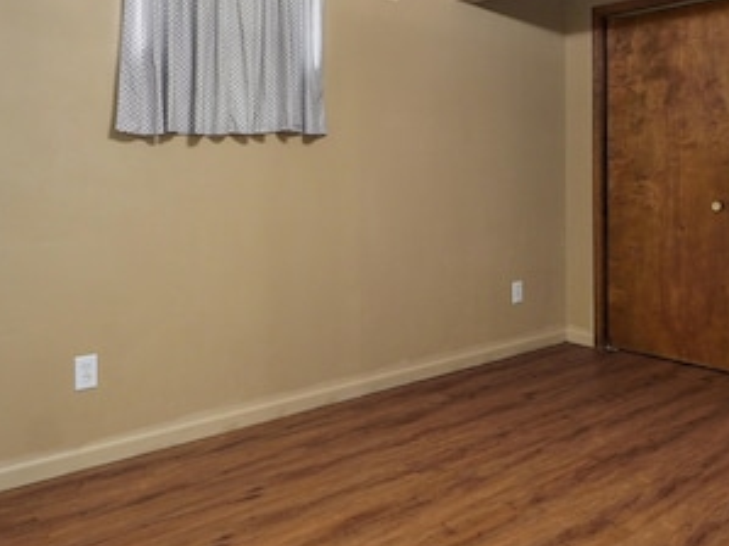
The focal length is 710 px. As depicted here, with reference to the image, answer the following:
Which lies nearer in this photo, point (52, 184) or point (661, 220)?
point (52, 184)

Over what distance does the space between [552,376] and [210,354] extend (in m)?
1.80

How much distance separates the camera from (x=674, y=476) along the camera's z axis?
8.50 ft

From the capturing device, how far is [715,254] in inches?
147

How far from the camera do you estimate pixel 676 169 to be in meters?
3.84

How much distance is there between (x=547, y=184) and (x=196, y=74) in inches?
91.7

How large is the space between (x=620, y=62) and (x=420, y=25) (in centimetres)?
131

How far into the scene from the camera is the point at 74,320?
9.03 ft

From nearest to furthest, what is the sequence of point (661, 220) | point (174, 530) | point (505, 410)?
1. point (174, 530)
2. point (505, 410)
3. point (661, 220)

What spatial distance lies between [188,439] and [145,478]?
0.35 metres

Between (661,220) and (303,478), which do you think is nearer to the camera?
(303,478)

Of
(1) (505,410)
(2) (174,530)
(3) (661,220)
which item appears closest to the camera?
(2) (174,530)

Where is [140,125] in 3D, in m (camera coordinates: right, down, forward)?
(-0.86, -0.58, 2.74)

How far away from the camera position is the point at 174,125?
284 cm

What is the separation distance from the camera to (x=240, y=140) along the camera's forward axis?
10.1 ft

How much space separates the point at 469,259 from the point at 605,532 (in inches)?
76.5

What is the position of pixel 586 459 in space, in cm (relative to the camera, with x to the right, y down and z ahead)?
(85, 69, 276)

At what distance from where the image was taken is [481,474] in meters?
2.68

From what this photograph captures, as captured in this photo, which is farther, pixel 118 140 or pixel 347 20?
pixel 347 20

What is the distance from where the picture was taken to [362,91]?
3441mm

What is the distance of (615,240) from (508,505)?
2.28 metres

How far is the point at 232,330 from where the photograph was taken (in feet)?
10.4

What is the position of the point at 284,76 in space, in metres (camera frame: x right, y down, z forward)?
(-0.36, -0.89, 3.13)
